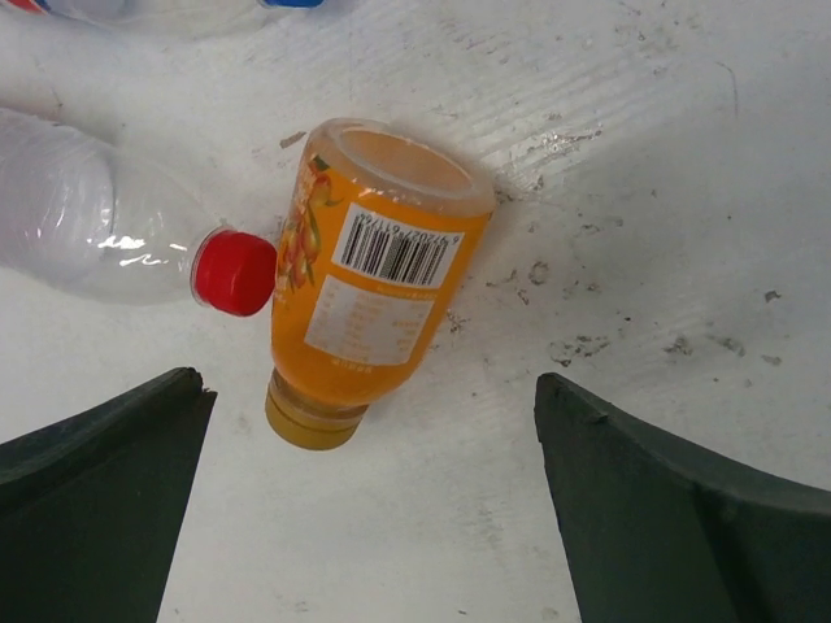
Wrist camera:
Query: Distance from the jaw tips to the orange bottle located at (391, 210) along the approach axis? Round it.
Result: 4 cm
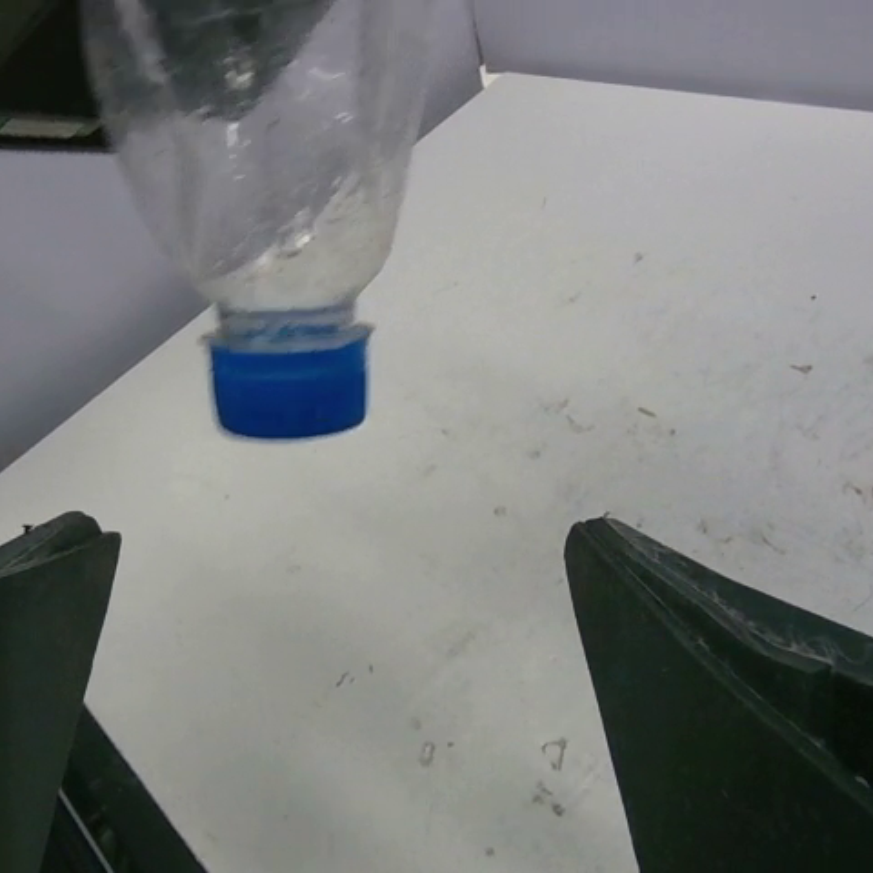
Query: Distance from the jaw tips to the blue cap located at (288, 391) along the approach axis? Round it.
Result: 1 cm
